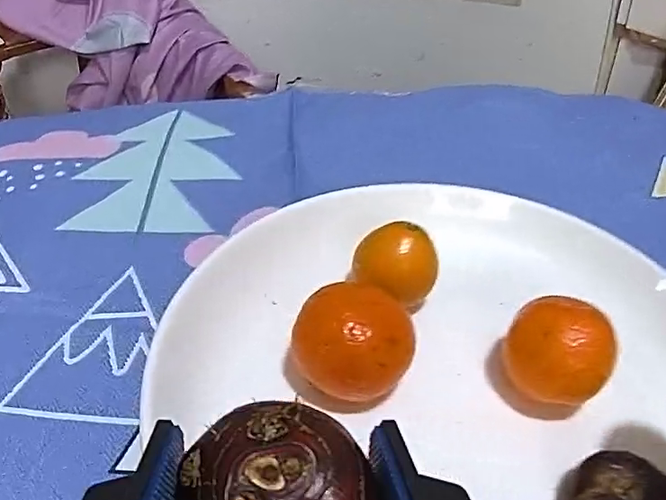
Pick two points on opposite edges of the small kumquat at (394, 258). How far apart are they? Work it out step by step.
Physical size ≈ 3.7 cm
Edges: (360, 241), (435, 279)
Size in pixels = sqrt((435 - 360)^2 + (279 - 241)^2) = 84 px
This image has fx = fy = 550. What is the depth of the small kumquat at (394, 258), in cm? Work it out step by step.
Depth = focal length * physical size / size in pixels = 550 * 3.7 / 84 = 24.2 cm
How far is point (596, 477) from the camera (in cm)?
16.0
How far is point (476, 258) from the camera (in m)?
0.267
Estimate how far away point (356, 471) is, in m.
0.104
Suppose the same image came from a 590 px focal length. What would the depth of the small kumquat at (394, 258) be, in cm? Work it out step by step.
Depth = focal length * physical size / size in pixels = 590 * 3.7 / 84 = 26.0 cm
